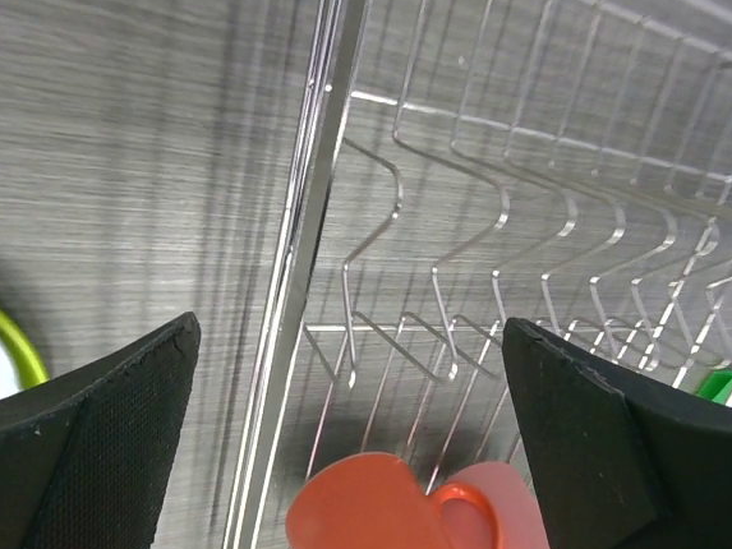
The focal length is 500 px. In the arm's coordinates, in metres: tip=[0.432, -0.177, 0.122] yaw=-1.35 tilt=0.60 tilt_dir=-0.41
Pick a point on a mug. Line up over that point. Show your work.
Mug: at (362, 515)
Spot straight below the gripper: (275, 219)
Offset right in the image ≈ 0.021 m
Offset up in the image ≈ -0.141 m
Image right, in the arm's axes = (cos(yaw), sin(yaw)) = (cos(-1.35), sin(-1.35)) = (0.219, -0.976)
Image up, in the arm's axes = (-sin(yaw), cos(yaw)) = (0.976, 0.219)
Move = offset right * image right + offset up * image up = 0.021 * (0.219, -0.976) + (-0.141) * (0.976, 0.219) = (-0.133, -0.051) m
Goal = tip + move = (0.432, -0.177) + (-0.133, -0.051) = (0.299, -0.228) m
Length of the move = sqrt((-0.133)^2 + (-0.051)^2) = 0.142 m
Lined up before the move (within 0.02 m)? 0.142 >= 0.02, so no
